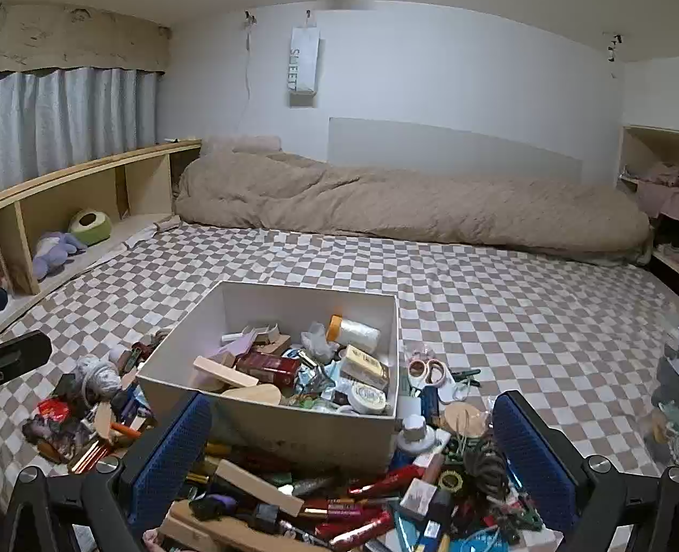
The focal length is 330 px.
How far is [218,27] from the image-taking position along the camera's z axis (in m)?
1.16

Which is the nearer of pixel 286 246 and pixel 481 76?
pixel 286 246

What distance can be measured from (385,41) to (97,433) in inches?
60.39

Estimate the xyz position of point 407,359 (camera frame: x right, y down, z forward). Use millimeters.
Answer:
(117, 144, 550)

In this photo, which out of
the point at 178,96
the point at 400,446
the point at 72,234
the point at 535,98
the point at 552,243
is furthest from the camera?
the point at 178,96

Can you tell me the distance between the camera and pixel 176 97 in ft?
4.35

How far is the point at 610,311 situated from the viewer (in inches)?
26.87

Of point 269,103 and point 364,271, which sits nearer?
point 364,271

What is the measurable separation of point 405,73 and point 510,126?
0.50 m

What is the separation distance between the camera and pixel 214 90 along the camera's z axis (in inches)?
51.15

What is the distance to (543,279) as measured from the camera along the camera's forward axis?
871 millimetres

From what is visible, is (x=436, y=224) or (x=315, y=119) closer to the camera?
(x=436, y=224)

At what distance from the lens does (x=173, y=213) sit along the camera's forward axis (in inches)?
47.29

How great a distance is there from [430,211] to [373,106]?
1.798 ft

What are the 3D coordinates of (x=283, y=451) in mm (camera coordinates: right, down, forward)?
(-67, 198, 338)

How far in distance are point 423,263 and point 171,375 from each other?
74.4 centimetres

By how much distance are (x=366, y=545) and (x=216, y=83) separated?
1.68 meters

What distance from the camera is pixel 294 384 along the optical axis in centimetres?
45.0

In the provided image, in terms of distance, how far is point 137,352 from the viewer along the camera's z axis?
482 mm

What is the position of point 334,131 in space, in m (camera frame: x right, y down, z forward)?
(-0.027, -0.617, 1.324)

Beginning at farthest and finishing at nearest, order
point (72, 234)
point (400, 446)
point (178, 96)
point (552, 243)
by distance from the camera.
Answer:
1. point (178, 96)
2. point (552, 243)
3. point (72, 234)
4. point (400, 446)

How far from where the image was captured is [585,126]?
43.43 inches

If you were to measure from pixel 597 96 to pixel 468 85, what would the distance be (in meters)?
0.67
